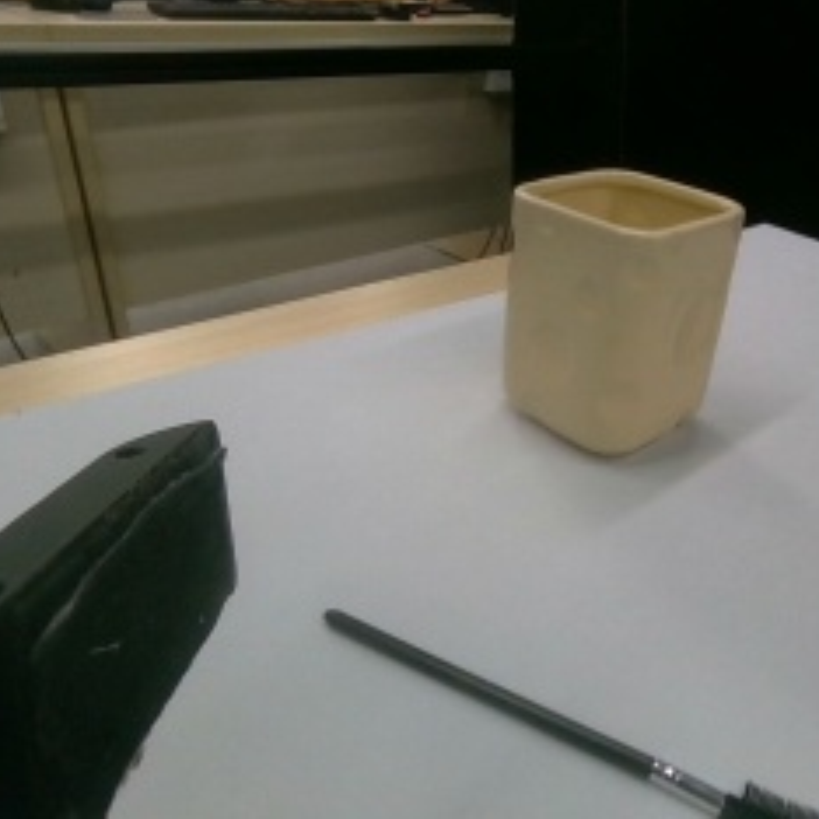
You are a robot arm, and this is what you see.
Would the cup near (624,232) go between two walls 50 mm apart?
No

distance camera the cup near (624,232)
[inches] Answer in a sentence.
The depth of the cup near (624,232) is 11.4 in.

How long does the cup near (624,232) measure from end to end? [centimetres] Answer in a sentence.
Measured along its longest side, the cup near (624,232) is about 13.6 cm.

